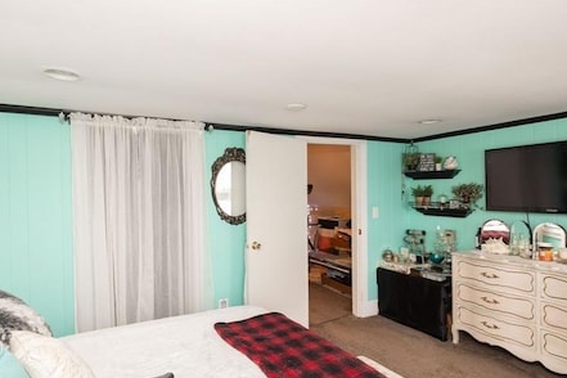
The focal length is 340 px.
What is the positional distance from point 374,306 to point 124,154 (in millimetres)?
3452

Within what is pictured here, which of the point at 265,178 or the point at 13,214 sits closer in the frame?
the point at 13,214

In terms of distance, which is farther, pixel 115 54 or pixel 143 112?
pixel 143 112

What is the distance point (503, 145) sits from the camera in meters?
3.78

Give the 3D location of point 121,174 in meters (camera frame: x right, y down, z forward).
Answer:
(-1.39, -0.12, 2.78)

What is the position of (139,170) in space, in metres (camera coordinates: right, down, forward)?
(-1.27, -0.16, 2.87)

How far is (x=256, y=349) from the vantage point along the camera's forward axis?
1.90 m

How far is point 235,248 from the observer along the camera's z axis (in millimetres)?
3433

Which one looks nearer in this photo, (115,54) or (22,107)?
(115,54)

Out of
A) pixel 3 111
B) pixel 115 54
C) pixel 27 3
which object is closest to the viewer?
pixel 27 3

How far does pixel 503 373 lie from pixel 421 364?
618 mm

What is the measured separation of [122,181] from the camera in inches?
110

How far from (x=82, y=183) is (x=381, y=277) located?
349 centimetres

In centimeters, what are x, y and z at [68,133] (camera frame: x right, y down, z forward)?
(-177, -46, 264)

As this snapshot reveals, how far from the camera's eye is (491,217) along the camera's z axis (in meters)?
3.87

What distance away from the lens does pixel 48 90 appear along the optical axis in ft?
6.90

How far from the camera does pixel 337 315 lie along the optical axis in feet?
14.1

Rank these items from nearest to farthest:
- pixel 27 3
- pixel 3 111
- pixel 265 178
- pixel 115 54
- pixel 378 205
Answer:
pixel 27 3
pixel 115 54
pixel 3 111
pixel 265 178
pixel 378 205

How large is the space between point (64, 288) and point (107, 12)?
230cm

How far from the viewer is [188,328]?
7.14 feet

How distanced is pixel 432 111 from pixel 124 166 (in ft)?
8.75

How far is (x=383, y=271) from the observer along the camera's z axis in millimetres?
4319

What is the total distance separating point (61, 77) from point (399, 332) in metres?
3.88
